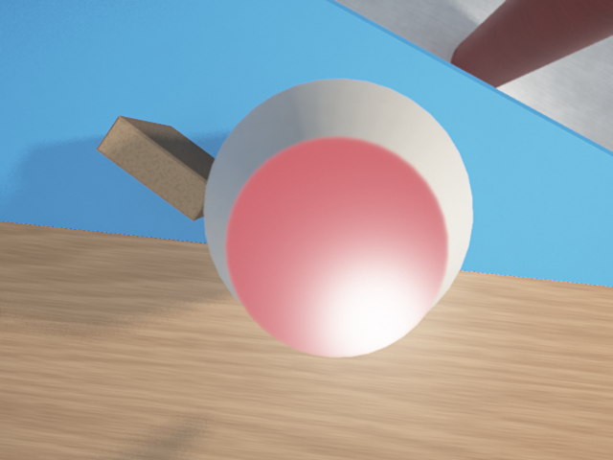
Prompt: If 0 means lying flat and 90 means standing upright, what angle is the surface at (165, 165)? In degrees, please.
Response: 0

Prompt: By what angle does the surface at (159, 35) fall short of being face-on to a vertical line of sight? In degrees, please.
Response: 0

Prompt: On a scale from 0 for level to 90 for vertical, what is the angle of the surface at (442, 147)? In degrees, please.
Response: 61

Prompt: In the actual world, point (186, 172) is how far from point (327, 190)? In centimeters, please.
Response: 10.1

